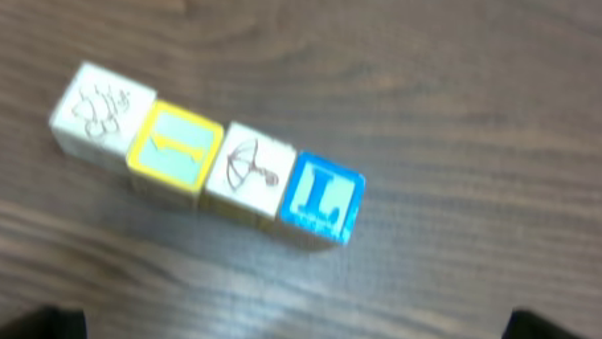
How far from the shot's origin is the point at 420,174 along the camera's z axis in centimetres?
22.2

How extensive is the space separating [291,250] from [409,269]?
2.27 inches

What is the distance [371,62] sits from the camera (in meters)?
0.235

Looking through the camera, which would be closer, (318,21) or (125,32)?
(125,32)

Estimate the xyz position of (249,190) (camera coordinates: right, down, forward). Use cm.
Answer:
(-2.0, 0.8, 16.3)

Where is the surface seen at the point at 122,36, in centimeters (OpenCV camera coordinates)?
(-8.5, -6.3, 20.0)

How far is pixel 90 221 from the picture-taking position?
0.562 ft

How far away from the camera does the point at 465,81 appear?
9.80 inches

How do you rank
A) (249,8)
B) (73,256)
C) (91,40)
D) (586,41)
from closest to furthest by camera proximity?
(73,256) < (91,40) < (249,8) < (586,41)

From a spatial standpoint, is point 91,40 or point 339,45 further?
point 339,45

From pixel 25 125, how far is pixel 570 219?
0.899 ft

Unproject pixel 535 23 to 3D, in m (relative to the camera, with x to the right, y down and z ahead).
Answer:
(0.146, -0.092, 0.279)

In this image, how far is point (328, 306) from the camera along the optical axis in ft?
0.616

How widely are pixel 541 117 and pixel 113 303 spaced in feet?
0.808

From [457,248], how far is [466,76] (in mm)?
100

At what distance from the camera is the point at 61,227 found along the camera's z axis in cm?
16.7

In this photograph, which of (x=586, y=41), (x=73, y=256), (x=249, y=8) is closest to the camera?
(x=73, y=256)

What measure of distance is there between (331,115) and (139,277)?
0.386 feet

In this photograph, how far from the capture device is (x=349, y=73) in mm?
229

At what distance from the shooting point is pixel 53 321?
0.270 ft

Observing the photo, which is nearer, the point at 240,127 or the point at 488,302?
the point at 240,127

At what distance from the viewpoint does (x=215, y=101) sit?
0.203 m

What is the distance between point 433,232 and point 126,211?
14.3 centimetres
